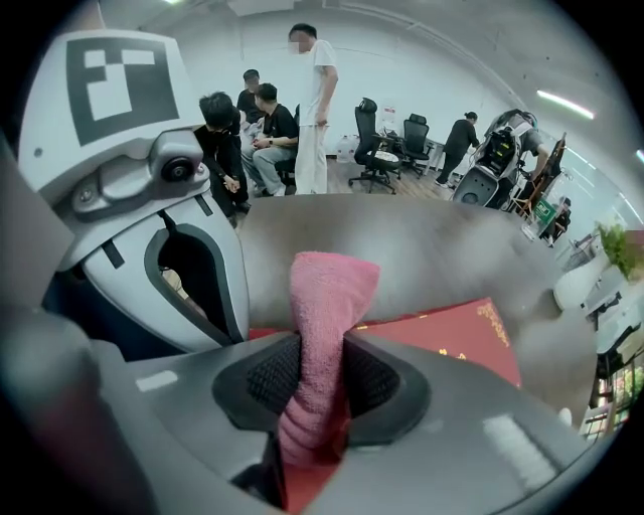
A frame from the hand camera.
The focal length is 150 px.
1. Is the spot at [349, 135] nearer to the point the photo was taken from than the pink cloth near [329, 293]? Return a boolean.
false
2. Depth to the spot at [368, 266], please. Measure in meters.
about 0.120m
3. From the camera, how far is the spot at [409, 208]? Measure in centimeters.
about 31.6cm
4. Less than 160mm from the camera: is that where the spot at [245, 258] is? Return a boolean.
false
